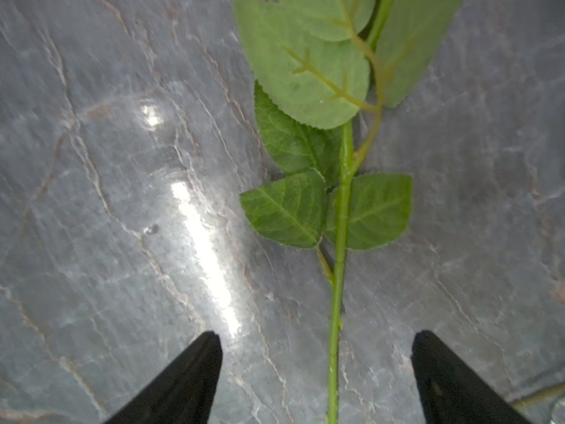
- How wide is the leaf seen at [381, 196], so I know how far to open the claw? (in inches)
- 1.1 in
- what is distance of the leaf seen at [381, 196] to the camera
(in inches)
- 4.3 in
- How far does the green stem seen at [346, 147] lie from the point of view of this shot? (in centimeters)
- 10.3 cm
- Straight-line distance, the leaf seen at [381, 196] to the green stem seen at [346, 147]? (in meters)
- 0.027 m
